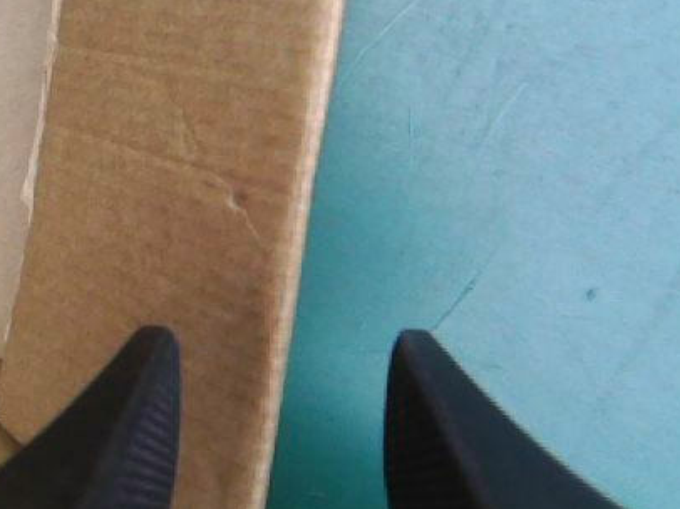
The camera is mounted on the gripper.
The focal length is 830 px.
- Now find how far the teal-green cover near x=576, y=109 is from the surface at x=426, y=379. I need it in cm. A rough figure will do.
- I'd say 18 centimetres.
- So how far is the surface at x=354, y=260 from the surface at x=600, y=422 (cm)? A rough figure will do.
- That's roughly 9 centimetres.
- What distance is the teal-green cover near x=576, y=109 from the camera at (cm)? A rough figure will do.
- Around 26 centimetres.
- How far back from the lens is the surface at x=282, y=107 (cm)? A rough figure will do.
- About 15 centimetres.
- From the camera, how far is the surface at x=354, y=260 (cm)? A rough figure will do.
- The depth is 27 centimetres.
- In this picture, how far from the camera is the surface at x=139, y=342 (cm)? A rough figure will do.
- Its depth is about 11 centimetres.
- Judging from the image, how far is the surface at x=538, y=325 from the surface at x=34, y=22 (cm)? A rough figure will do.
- The distance is about 19 centimetres.
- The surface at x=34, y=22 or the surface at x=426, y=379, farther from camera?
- The surface at x=34, y=22 is the farther one.
